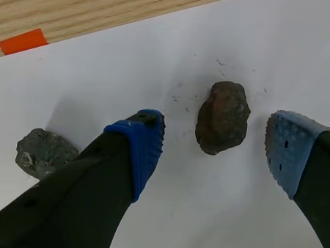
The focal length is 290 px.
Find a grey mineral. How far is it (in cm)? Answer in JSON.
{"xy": [44, 153], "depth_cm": 11.7}
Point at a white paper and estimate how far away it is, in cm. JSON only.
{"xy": [239, 230], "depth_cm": 15.1}
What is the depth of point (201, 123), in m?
0.115
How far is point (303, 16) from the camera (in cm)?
10.9
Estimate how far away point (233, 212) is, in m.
0.147
